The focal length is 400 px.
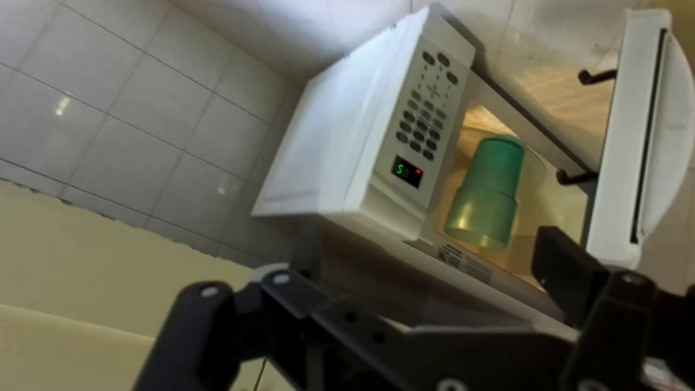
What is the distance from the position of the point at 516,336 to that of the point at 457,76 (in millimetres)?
395

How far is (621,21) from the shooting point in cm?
38.4

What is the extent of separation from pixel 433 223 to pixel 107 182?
0.444m

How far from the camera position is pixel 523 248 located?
70.0 centimetres

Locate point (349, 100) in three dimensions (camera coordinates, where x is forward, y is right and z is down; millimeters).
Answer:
(482, -1, -117)

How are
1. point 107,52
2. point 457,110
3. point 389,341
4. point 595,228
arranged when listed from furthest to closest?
point 107,52, point 457,110, point 595,228, point 389,341

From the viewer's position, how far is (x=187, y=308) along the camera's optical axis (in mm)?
101

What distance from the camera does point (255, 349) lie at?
0.379ft

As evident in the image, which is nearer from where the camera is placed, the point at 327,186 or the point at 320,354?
the point at 320,354

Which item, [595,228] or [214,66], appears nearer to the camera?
[595,228]

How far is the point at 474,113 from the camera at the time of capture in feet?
1.694

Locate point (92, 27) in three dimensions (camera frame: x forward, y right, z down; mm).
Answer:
(555, -360, -236)

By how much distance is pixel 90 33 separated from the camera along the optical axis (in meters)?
0.554

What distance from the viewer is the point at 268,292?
0.358ft

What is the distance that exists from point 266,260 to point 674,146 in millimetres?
545

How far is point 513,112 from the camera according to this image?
531 mm

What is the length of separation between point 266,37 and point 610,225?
516 mm
